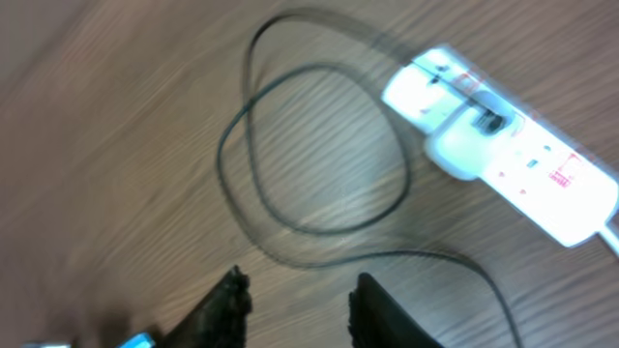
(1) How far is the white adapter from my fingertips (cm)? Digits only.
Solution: 22.3
